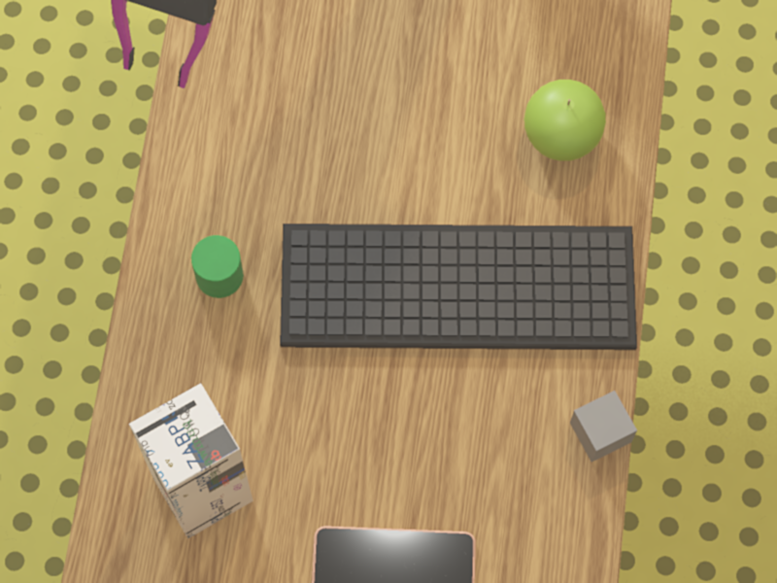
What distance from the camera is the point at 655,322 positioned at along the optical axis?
2.948 metres

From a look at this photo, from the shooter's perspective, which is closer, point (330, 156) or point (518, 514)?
point (518, 514)

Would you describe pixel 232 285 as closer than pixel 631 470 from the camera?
Yes

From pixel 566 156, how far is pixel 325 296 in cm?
28.5

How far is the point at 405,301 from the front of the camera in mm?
1951

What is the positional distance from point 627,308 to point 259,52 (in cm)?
47.7

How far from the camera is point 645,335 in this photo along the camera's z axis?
2.941 meters

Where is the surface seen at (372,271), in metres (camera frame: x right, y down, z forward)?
(-0.016, -0.020, 1.958)

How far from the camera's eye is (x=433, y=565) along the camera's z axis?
1868mm

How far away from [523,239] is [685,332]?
40.44 inches

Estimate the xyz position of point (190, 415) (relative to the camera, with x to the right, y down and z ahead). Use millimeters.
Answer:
(-175, 110, 1717)

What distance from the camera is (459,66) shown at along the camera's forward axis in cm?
205.4

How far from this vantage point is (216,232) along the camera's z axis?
198.9 centimetres

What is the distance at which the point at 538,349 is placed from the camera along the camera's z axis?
194.7 cm

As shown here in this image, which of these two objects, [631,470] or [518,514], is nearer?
[518,514]

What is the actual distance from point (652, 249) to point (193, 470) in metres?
1.428

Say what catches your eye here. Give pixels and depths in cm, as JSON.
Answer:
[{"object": "cylinder", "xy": [217, 266], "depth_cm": 192.1}, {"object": "box", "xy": [193, 460], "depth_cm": 170.4}]

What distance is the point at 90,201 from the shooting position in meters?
3.007
